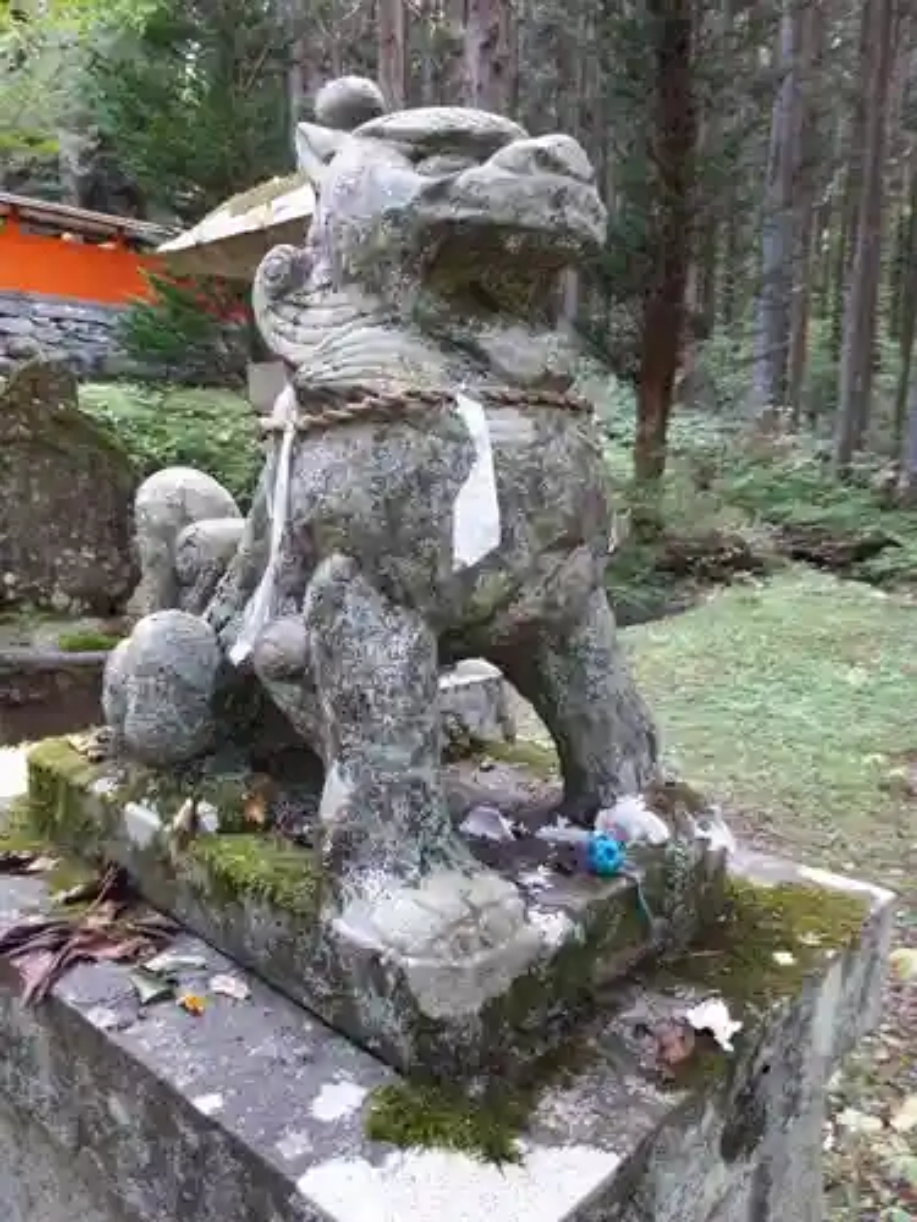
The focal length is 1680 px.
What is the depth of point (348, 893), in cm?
142.9
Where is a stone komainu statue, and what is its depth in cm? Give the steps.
Position in the image: (399, 492)
Opposite edges: (348, 903), (451, 111)
Size in the image = √((451 - 348)² + (903 - 111)²) = 799 px
Real size ≈ 69.0 cm
Distance from the camera = focal length × real size / size in the image = 1680 × 69.0 / 799 = 145.1 cm
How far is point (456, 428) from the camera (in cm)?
141.6
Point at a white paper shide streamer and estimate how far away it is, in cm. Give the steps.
Position in the image: (277, 534)
Opposite edges: (243, 661), (292, 387)
Size in the image = √((292 - 243)² + (661 - 387)²) = 278 px
Real size ≈ 25.6 cm
Distance from the camera = focal length × real size / size in the image = 1680 × 25.6 / 278 = 154.7 cm
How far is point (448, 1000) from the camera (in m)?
1.362
